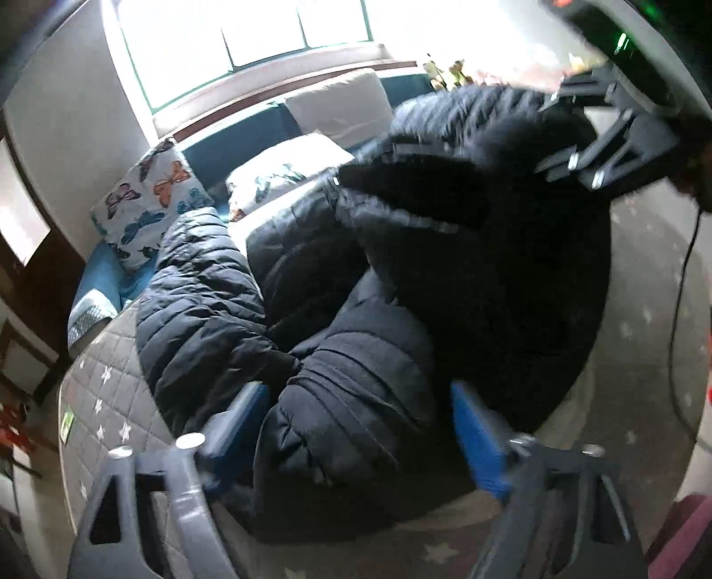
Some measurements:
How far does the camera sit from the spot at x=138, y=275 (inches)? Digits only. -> 43.1
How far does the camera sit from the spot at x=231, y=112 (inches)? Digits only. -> 53.7
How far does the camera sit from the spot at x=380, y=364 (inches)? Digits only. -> 5.4
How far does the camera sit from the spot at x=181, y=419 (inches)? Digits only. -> 7.0
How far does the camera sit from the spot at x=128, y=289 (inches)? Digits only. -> 39.5
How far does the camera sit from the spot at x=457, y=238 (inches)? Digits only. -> 5.2
